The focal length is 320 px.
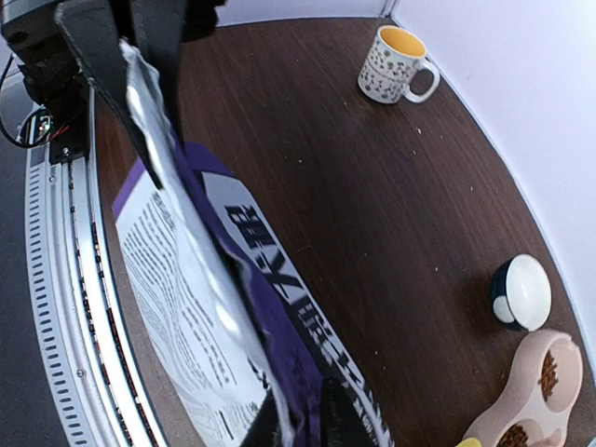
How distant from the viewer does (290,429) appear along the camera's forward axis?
6.9 cm

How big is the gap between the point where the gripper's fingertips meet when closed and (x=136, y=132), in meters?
0.104

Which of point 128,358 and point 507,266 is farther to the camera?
point 507,266

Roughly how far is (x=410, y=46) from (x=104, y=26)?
520 mm

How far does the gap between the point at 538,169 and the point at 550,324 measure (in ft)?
0.979

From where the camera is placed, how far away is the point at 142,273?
154 mm

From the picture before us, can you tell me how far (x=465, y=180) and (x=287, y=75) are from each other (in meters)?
0.364

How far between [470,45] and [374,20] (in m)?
0.250

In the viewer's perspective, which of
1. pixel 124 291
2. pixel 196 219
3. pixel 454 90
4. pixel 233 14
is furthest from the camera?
pixel 454 90

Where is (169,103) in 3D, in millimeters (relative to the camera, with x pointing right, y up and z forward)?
(-46, 41, 99)

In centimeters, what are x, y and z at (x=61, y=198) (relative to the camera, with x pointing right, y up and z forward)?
(-33.9, 3.2, 35.5)

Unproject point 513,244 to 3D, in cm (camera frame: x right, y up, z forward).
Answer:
(37.5, -4.1, 47.5)

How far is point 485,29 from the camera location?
0.496 metres

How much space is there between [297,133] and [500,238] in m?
0.386

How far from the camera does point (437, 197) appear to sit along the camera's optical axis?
18.70 inches

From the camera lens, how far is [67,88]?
0.348m

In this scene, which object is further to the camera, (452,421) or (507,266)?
(507,266)

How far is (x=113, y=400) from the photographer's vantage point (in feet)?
0.920

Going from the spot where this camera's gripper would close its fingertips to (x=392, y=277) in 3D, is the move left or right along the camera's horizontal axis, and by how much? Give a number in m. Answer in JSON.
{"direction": "right", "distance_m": 0.118}

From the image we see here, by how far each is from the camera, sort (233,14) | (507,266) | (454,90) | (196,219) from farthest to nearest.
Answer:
(454,90) → (233,14) → (507,266) → (196,219)

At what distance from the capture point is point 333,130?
48.5 cm

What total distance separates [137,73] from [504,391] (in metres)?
0.546

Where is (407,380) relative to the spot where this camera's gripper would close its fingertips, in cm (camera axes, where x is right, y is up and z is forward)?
(13.3, -14.9, 26.3)

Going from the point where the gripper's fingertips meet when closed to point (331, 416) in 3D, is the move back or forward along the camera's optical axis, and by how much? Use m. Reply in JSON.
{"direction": "back", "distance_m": 0.024}

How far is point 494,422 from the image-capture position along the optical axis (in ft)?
1.036

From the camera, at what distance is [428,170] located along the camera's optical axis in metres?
0.493

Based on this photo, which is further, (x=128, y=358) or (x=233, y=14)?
(x=233, y=14)
